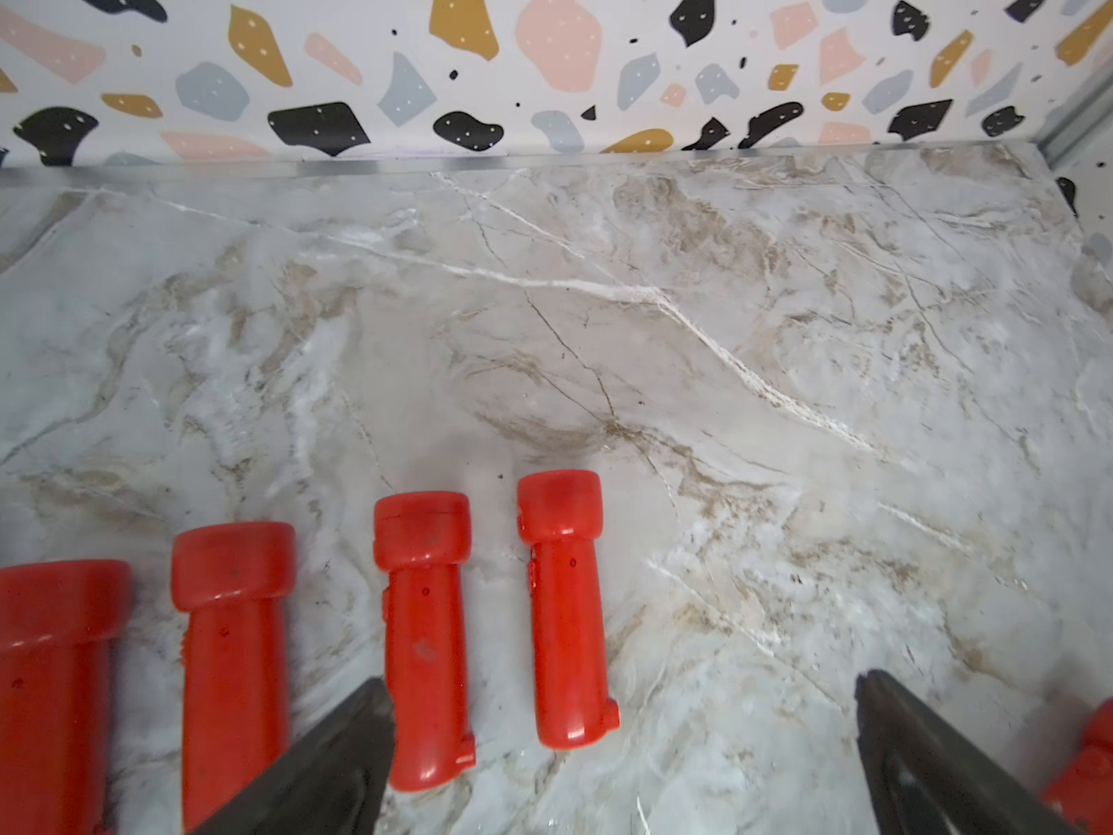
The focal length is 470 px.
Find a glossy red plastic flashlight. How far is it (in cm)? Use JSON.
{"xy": [563, 494], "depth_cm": 23.4}
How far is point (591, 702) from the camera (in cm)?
21.7
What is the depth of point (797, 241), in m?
0.365
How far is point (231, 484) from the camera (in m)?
0.251
